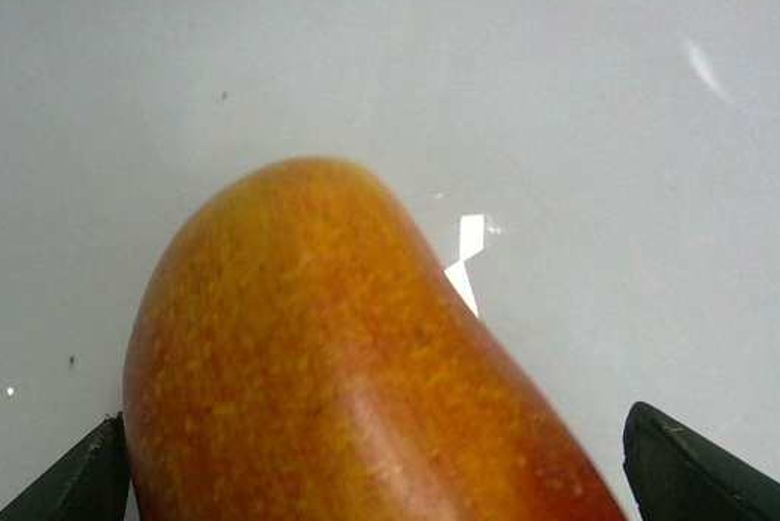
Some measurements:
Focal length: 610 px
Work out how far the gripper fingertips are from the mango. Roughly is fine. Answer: 4 cm
